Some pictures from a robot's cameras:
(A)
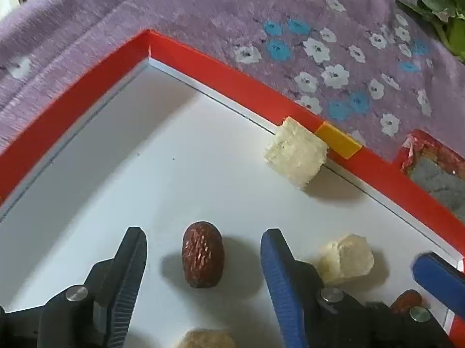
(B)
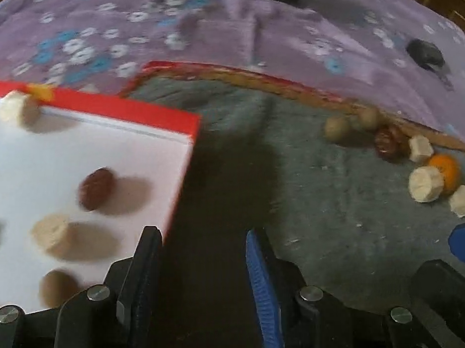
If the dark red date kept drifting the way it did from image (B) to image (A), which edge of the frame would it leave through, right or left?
right

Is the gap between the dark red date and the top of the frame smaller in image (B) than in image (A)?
yes

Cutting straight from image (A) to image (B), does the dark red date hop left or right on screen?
left

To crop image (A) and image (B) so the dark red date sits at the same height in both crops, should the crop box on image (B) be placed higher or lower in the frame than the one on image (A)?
higher

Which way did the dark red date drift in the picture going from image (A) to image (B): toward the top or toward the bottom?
toward the top

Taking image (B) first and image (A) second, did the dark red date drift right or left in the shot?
right

